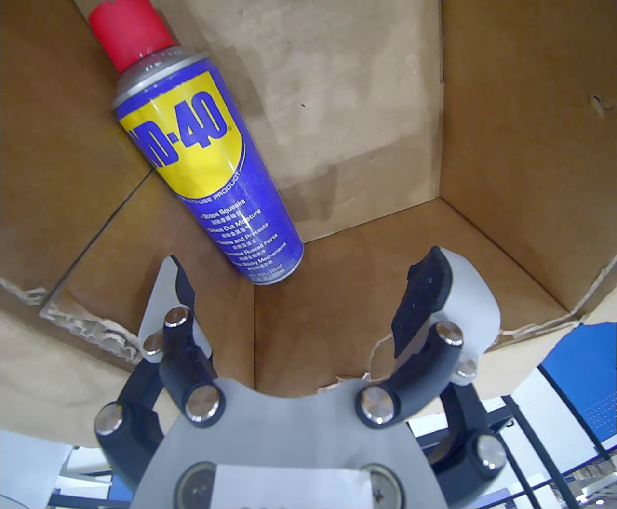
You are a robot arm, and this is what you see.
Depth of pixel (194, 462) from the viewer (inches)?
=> 2.0 inches
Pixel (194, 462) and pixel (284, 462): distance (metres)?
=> 0.022 metres
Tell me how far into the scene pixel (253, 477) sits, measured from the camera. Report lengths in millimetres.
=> 49 millimetres
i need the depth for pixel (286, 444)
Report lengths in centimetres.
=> 5.3 centimetres
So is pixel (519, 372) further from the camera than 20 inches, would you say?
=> no
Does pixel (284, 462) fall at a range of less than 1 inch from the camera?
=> no
